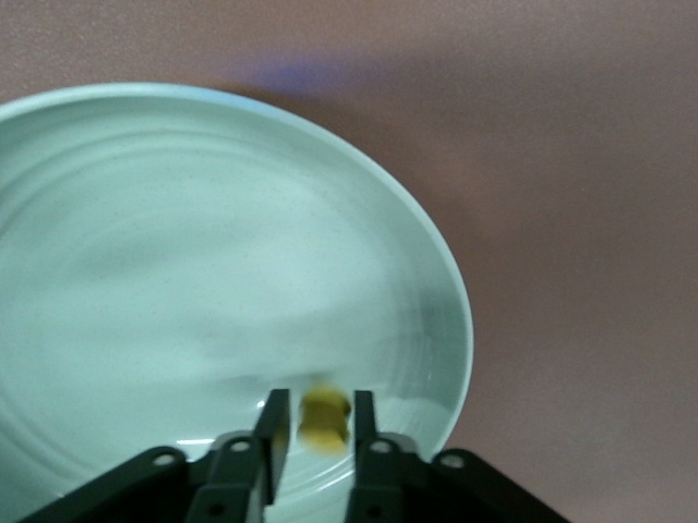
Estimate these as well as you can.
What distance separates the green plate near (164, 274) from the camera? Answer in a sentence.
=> Its depth is about 15 cm.
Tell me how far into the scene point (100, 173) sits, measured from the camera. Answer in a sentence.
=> It's about 13 cm away.
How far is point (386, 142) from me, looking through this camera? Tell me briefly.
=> 14 cm, roughly.
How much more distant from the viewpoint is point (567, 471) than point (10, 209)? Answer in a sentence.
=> The gap is 9 cm.
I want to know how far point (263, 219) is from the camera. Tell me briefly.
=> Looks like 15 cm.
